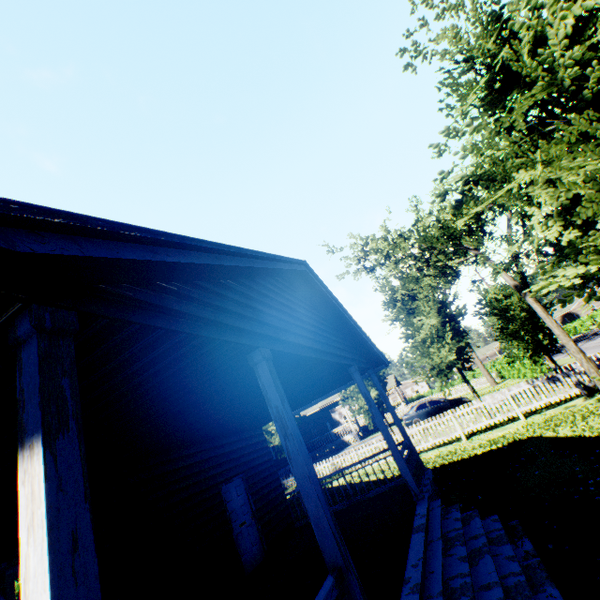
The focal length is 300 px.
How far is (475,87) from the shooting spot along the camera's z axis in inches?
131

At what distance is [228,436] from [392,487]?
5516 mm

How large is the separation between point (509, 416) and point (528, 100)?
15355 millimetres

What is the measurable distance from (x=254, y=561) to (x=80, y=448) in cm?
937

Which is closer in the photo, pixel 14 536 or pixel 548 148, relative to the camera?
pixel 548 148

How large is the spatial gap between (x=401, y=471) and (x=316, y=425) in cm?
2887

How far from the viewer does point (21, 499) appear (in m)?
1.40

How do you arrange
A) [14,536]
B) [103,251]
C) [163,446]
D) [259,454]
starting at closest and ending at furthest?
[103,251]
[14,536]
[163,446]
[259,454]

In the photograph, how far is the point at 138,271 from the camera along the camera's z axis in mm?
2389

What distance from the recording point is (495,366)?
1394 inches

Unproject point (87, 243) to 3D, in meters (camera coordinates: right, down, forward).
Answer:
(-1.15, -0.31, 1.63)

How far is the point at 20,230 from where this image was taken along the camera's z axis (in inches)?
52.4

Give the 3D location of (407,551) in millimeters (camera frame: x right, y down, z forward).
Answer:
(1848, 4333, 5164)

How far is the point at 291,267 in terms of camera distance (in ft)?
18.7

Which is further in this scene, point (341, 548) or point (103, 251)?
point (341, 548)

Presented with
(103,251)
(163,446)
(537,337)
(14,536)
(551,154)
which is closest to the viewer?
(103,251)

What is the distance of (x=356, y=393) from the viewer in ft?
59.3

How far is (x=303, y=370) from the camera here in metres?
6.23

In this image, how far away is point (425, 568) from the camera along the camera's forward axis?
4.43m

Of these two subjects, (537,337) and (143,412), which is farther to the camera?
(537,337)

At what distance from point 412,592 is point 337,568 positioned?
1851 millimetres

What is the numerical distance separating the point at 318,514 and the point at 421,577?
235 centimetres

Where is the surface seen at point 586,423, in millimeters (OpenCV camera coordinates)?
(9666, 4161, 10125)
